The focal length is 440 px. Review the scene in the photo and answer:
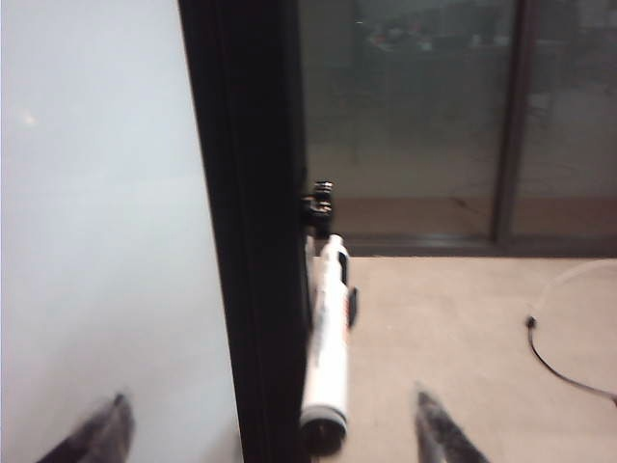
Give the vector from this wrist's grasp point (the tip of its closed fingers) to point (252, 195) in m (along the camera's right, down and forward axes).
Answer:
(-0.013, -0.049, 0.057)

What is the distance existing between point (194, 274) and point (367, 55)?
1647 mm

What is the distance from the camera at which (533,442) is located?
1.148 meters

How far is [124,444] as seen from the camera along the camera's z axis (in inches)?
3.57

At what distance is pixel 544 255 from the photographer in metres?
2.000

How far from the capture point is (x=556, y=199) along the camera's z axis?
191.7cm

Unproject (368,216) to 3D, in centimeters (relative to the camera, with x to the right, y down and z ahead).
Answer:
(24.3, -6.0, 193.8)

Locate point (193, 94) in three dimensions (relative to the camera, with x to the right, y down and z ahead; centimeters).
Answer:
(-4.1, -4.7, 15.1)

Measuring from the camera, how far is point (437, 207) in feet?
6.282

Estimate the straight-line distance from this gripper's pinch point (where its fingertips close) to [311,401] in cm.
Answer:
5.5

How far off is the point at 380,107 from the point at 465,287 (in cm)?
81.2

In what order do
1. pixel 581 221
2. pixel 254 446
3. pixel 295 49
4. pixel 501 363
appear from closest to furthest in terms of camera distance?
pixel 295 49 < pixel 254 446 < pixel 501 363 < pixel 581 221

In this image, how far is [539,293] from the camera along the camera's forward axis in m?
1.780

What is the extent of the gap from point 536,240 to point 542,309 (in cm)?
40.0

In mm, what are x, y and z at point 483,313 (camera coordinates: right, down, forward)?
(638, 316, 1658)

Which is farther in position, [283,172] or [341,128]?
[341,128]

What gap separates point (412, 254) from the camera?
2000 mm

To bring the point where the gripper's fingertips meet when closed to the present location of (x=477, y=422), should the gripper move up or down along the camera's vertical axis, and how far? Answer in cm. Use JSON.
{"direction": "down", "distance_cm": 49.1}

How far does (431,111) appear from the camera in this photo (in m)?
1.745

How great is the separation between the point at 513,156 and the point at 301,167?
1870mm

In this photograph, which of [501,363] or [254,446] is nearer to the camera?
[254,446]

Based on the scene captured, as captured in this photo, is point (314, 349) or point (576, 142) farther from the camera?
point (576, 142)

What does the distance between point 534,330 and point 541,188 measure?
2.145ft

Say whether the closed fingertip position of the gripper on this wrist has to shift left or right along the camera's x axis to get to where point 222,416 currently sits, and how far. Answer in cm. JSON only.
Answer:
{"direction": "left", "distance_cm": 3.6}

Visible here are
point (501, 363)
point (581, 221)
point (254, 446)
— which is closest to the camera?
point (254, 446)

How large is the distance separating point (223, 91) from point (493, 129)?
72.08 inches

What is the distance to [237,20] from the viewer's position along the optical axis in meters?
0.129
